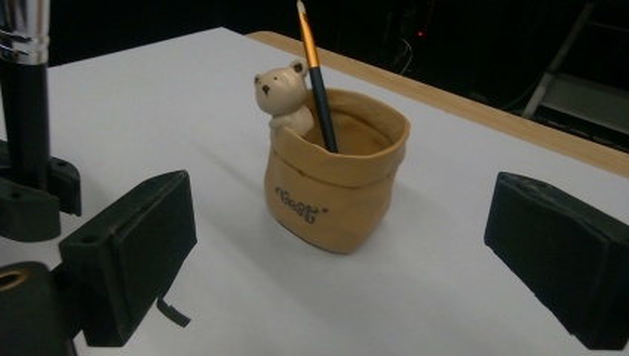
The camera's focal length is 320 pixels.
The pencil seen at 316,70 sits 198 mm from the camera.
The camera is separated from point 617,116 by 1233 mm.
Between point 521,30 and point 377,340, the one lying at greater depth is point 521,30.
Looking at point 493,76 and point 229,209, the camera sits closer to point 229,209.
